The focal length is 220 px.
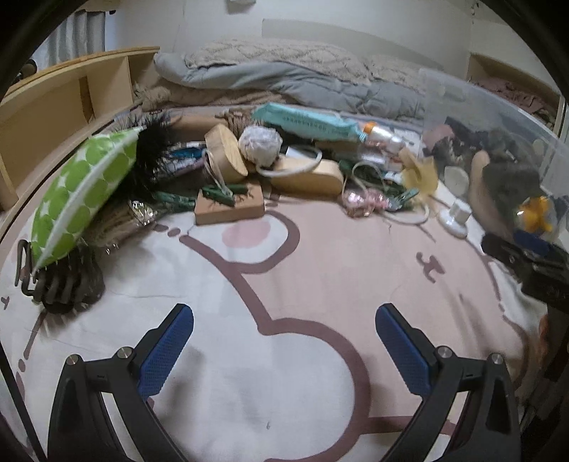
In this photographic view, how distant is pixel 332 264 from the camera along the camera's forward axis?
18.2 centimetres

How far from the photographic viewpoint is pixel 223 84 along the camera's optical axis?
1.838 feet

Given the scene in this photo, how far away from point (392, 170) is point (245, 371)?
1.011 feet

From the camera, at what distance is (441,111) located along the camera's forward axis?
0.856ft

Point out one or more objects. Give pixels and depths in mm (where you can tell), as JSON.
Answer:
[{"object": "round wooden box", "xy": [225, 152], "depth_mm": 218}, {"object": "grey yarn ball", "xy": [259, 144], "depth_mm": 224}, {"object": "green polka-dot pouch", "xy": [78, 192]}, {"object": "teal packet", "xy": [306, 123], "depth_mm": 231}, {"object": "pale rug", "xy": [302, 270], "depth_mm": 178}, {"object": "flat wooden block", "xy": [230, 211], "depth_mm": 214}]

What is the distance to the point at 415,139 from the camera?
1.393 feet

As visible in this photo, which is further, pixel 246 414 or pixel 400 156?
pixel 400 156

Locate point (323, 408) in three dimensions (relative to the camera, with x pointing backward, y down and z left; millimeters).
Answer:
(-103, 99, -25)

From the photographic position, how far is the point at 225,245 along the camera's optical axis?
0.640 ft

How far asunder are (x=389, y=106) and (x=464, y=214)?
63.5 cm

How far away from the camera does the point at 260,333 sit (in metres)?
0.140

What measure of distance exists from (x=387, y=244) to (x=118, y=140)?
0.259 meters

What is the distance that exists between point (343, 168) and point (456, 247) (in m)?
0.170

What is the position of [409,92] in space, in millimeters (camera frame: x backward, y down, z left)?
(-602, -602, -500)

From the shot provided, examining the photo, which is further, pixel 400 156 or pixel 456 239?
pixel 400 156

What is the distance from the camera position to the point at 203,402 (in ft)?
0.334

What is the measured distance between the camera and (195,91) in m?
0.572

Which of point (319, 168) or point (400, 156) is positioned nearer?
point (319, 168)
